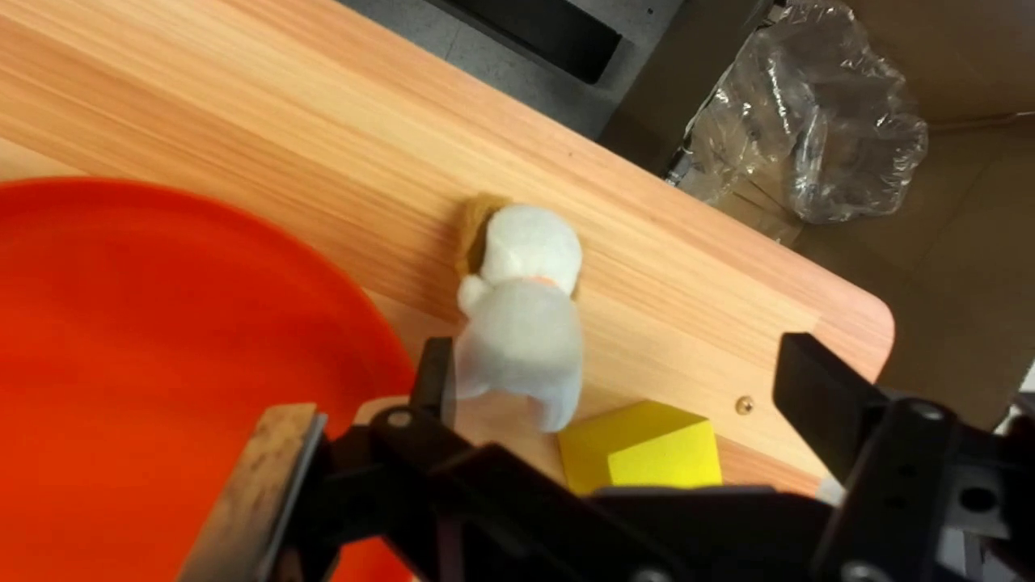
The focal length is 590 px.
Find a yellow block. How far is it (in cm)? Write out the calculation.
Location: (646, 453)
Endpoints: (559, 451), (716, 440)
Span in pixels = √((716 - 559)² + (451 - 440)²) = 157 px
Actual span ≈ 5.6 cm
Distance = focal length × actual span / span in pixels = 590 × 5.6 / 157 = 21.0 cm
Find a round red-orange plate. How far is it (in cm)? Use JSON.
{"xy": [162, 308], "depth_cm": 18.0}
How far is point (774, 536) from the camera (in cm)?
8.8
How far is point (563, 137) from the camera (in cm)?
20.0
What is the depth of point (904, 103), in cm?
72.3
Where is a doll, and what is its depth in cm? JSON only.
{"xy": [525, 324], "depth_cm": 16.2}
